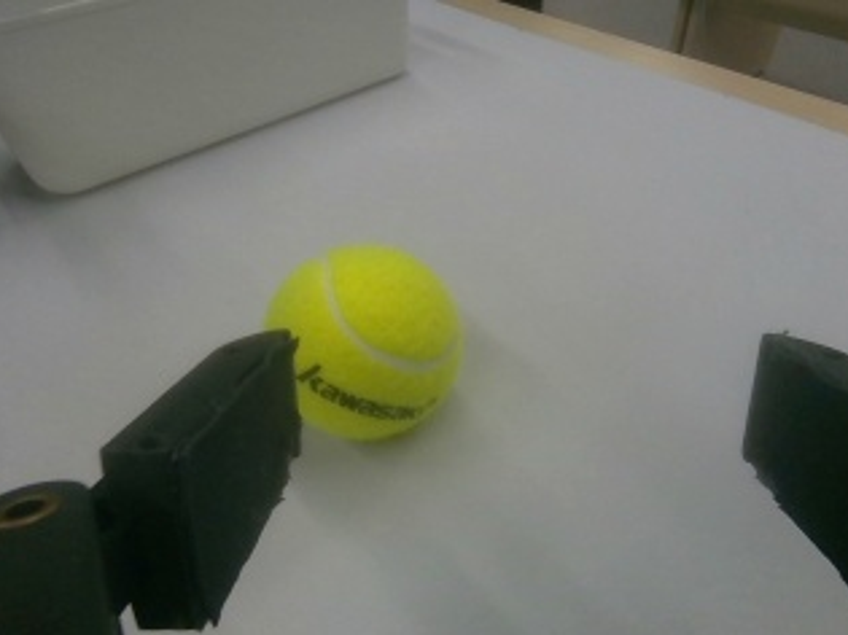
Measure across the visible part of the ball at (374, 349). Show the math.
Physical size ≈ 6.4 cm
Edge pixels: (333, 248), (408, 432)
Size in pixels = √((408 − 333)² + (432 − 248)²) = 199 px
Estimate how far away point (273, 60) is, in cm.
36.7
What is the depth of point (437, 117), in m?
0.396
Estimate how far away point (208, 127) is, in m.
0.361
